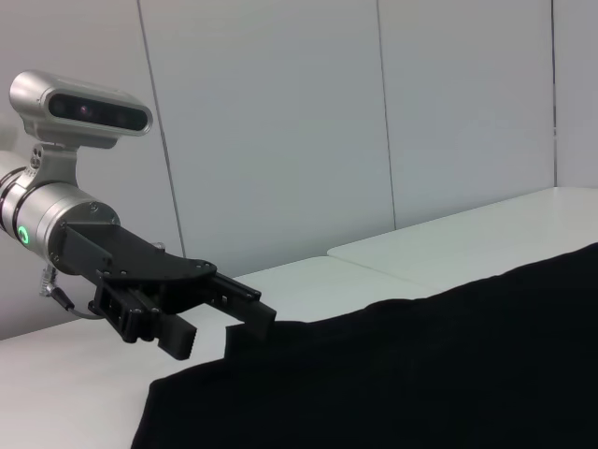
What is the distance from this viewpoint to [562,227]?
90.7 centimetres

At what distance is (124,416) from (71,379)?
12.4 cm

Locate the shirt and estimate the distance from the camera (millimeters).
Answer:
(420, 374), 485 millimeters

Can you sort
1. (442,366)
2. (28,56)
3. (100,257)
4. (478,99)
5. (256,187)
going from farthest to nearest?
(478,99)
(256,187)
(28,56)
(442,366)
(100,257)

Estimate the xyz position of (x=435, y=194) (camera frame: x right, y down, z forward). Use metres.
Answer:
(0.252, -0.062, 1.095)

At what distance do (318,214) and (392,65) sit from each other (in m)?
0.296

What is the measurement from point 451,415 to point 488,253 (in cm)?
44.6

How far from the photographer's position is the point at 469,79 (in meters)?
1.086

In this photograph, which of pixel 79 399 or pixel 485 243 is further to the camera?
pixel 485 243

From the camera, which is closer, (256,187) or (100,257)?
(100,257)

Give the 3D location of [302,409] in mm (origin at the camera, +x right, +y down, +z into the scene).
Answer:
(-2, 147, 454)

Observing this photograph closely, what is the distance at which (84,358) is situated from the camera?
627 mm

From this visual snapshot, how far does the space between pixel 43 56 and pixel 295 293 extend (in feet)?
1.515

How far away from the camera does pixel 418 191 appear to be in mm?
1074

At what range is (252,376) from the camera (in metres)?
0.520

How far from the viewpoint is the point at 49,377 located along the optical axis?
59.0cm

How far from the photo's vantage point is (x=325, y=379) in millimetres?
500

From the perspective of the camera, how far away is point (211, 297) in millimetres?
438
